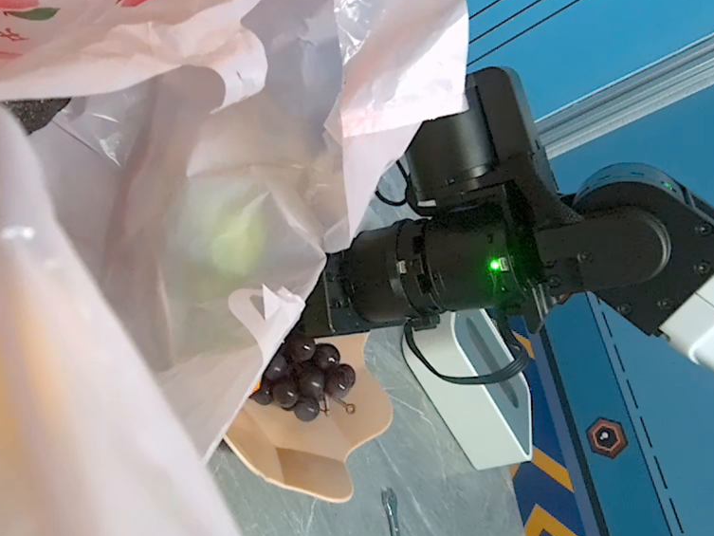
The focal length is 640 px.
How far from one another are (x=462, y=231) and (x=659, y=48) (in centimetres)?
72.0

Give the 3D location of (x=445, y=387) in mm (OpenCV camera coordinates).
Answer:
(86, 117, 726)

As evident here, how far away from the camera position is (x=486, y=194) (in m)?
0.372

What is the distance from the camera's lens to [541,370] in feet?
3.159

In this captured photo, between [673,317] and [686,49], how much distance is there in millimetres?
744

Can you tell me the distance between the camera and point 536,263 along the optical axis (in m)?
0.362

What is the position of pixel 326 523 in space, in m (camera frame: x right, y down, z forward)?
(-0.029, 0.181, 0.507)

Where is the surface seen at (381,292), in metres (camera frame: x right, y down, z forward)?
(0.011, 0.013, 0.406)

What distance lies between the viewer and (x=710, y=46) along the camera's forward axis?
3.100ft

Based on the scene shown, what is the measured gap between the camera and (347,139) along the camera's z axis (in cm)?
20.8

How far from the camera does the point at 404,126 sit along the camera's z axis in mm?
220

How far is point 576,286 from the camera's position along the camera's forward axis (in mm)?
347

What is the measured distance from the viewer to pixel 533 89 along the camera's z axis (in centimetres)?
98.1

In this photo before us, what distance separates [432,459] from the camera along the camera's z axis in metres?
0.699
